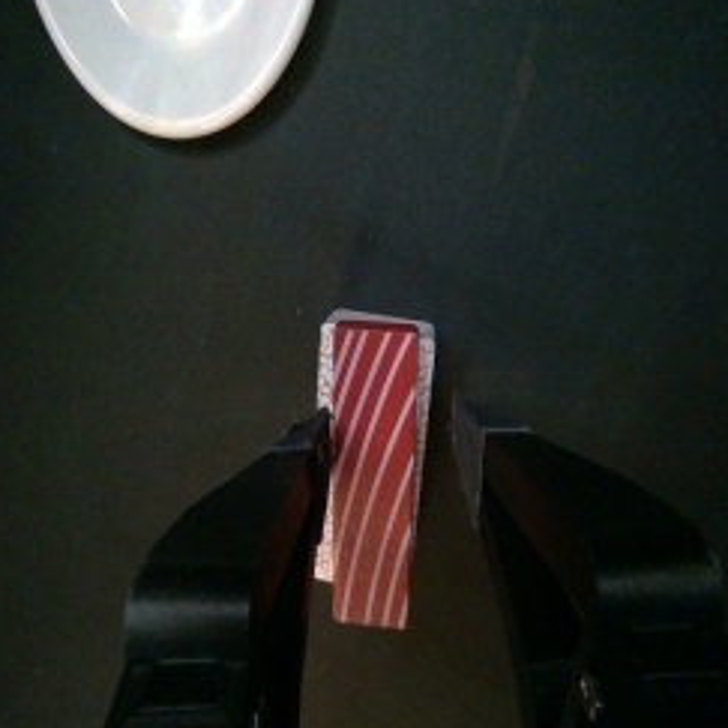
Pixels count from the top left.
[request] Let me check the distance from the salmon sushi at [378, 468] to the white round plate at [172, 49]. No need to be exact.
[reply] 12 cm
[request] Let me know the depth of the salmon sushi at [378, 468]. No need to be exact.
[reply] 14 cm
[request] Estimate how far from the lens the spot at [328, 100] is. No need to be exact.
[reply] 15 cm
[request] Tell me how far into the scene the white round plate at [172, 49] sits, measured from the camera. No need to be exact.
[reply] 15 cm
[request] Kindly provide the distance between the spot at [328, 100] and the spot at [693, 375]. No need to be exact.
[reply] 13 cm
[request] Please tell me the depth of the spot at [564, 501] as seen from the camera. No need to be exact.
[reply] 8 cm
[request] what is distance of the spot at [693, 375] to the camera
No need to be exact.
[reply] 14 cm
